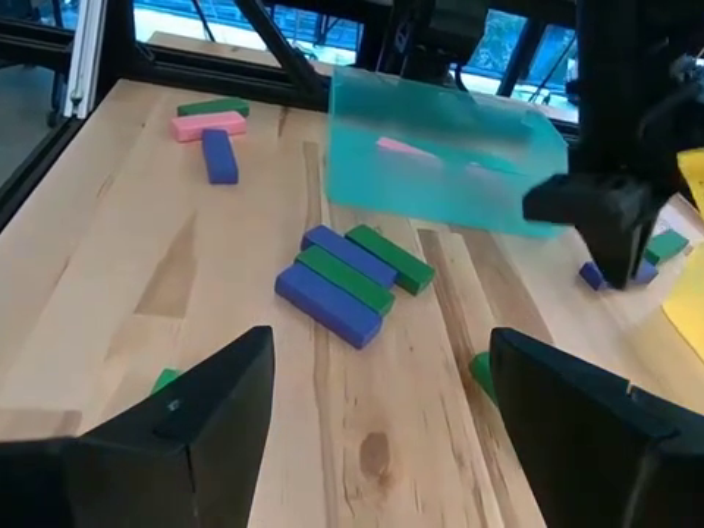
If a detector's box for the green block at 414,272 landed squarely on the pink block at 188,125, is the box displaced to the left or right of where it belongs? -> Left
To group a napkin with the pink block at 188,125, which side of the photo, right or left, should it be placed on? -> Left
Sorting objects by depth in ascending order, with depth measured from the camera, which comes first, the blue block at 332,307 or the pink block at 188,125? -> The blue block
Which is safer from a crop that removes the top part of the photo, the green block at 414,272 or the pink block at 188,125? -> The green block
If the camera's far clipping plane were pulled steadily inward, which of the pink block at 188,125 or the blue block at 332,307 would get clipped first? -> The pink block
